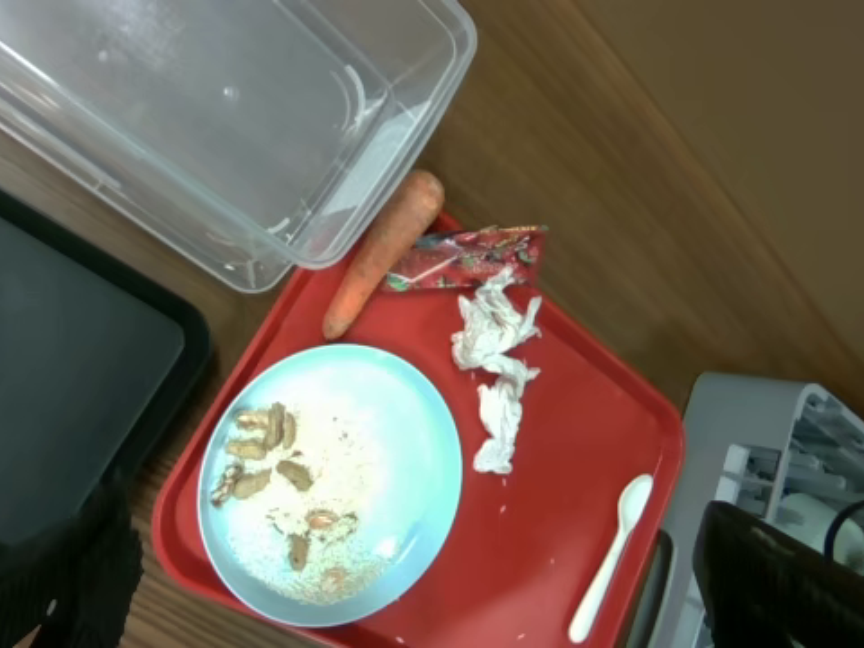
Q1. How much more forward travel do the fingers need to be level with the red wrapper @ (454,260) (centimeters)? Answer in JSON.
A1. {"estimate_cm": 34}

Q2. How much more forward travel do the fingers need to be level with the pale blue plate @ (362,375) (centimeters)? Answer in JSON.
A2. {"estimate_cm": 28}

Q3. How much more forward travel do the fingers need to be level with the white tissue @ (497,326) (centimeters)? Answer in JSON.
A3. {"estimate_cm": 33}

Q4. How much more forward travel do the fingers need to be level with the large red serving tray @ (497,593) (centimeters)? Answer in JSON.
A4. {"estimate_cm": 25}

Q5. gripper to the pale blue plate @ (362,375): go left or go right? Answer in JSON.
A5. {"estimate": "left"}

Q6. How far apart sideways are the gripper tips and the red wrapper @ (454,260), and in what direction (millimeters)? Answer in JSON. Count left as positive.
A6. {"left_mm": -28}

